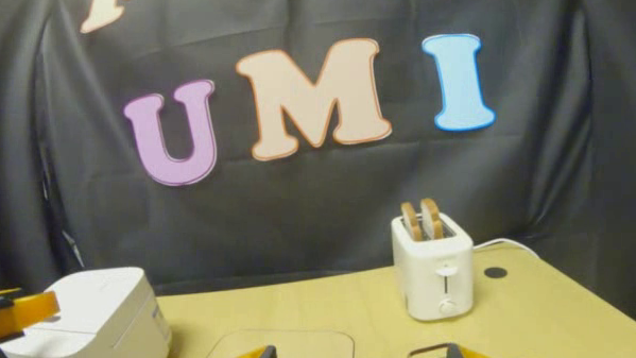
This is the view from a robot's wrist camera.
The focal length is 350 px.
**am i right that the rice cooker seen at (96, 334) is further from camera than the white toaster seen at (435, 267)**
No.

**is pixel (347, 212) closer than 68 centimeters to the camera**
No.

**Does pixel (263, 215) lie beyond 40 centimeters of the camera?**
Yes.

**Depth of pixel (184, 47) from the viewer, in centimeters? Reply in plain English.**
The range from the camera to pixel (184, 47) is 83.2 centimeters.

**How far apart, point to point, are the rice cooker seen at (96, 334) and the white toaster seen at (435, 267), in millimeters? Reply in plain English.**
A straight line from the rice cooker seen at (96, 334) to the white toaster seen at (435, 267) would be 541 millimeters long.

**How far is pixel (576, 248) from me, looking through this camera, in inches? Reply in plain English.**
The distance between the lens and pixel (576, 248) is 33.9 inches.

